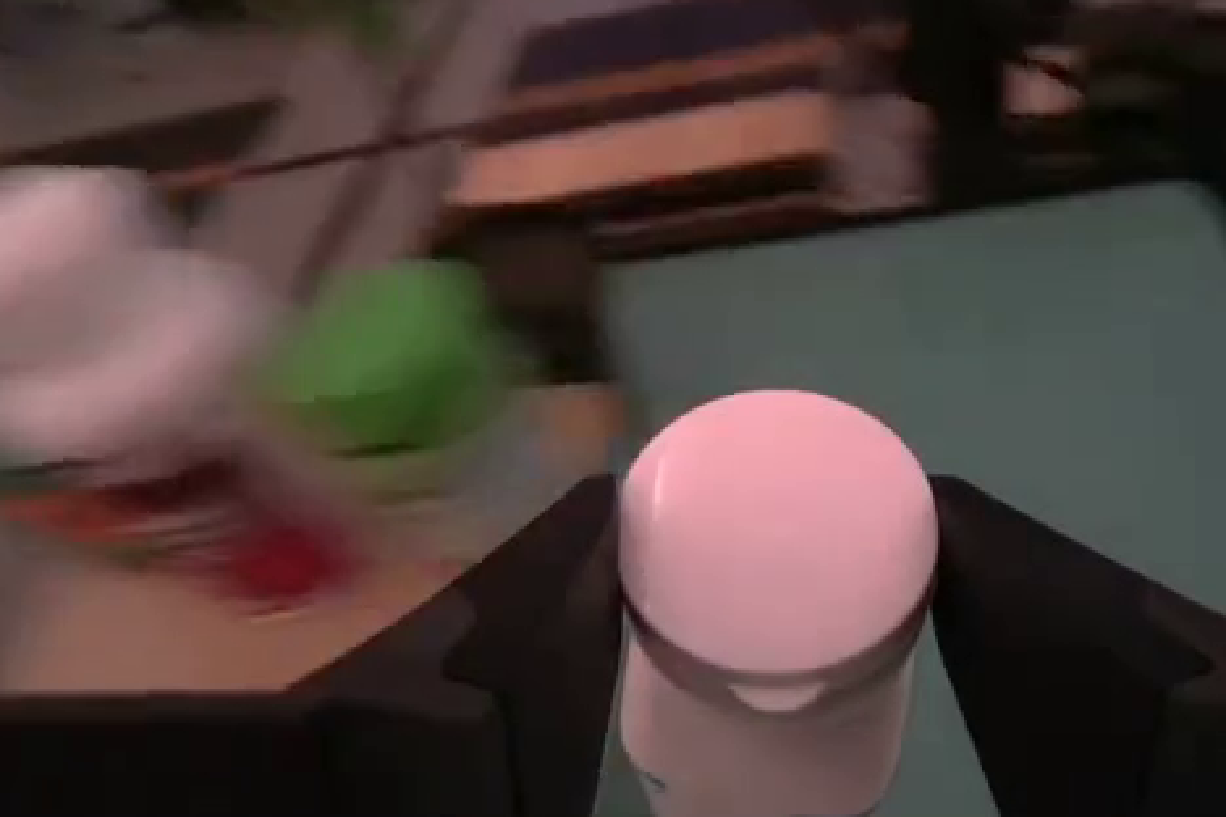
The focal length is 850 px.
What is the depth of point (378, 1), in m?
0.299
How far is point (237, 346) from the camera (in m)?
0.197
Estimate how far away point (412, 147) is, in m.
2.397
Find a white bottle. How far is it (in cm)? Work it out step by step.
Location: (776, 490)
Edge pixels: (630, 612), (926, 612)
Size in pixels = 926 - 630 = 296 px
Real size ~ 3.1 cm
Distance = focal length * real size / size in pixels = 850 * 3.1 / 296 = 8.9 cm
